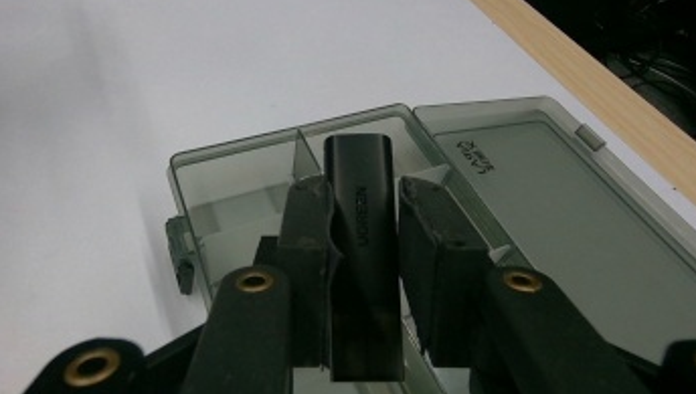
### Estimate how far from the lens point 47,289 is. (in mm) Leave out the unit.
193

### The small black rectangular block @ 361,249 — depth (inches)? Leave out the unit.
3.6

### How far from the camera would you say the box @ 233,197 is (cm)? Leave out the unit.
23.8

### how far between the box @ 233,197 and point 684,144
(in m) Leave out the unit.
0.355

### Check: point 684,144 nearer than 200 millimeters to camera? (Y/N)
N

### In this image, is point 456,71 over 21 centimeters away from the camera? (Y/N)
Y

